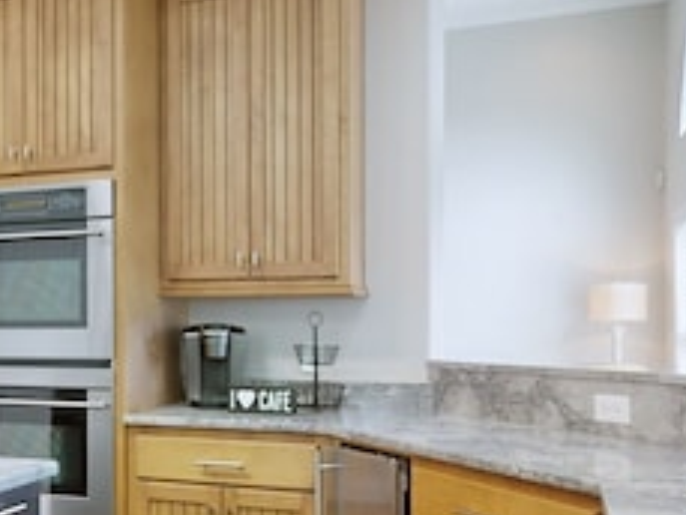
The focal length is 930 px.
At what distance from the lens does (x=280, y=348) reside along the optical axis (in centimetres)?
365

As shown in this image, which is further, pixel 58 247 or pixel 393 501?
pixel 58 247

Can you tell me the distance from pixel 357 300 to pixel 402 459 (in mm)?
976

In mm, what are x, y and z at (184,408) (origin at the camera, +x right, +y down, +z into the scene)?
(-585, 555, 3343)

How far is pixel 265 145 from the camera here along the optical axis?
338 cm

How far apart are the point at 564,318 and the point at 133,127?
4275 mm

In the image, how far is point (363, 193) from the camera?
351 cm

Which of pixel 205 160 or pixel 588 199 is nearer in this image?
pixel 205 160

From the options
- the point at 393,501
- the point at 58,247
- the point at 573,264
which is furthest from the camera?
the point at 573,264

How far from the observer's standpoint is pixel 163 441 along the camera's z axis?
307cm

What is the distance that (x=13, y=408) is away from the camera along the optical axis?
3.19 metres

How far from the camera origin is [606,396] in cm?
293

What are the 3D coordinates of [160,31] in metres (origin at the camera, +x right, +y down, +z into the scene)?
(-0.69, -0.84, 3.46)

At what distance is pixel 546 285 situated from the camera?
6.82 meters

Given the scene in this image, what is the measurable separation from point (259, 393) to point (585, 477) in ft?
4.67

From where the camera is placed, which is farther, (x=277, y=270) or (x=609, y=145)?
(x=609, y=145)

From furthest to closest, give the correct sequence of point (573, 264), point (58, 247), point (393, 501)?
1. point (573, 264)
2. point (58, 247)
3. point (393, 501)

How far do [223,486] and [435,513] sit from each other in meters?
0.79

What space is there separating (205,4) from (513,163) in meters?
3.83

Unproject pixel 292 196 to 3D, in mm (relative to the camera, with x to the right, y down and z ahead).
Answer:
(-195, -215, 3358)

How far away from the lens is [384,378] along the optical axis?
3529mm

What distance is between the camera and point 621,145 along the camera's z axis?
6812 millimetres

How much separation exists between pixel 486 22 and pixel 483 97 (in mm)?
506
